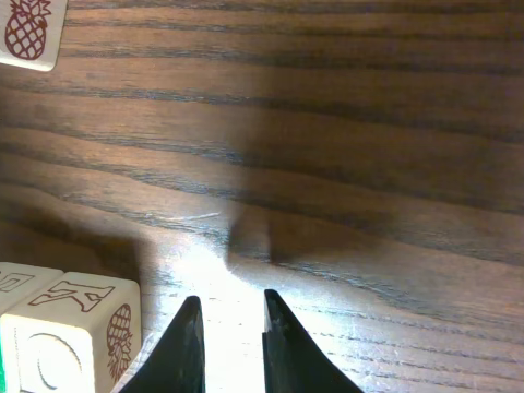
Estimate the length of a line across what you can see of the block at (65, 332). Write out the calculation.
True size: about 4.1 cm
Edge pixels: (2, 332), (140, 332)
Size in the image = 140 - 2 = 138 px
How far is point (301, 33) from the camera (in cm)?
9.6
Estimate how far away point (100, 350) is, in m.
0.100
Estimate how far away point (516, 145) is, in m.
0.089
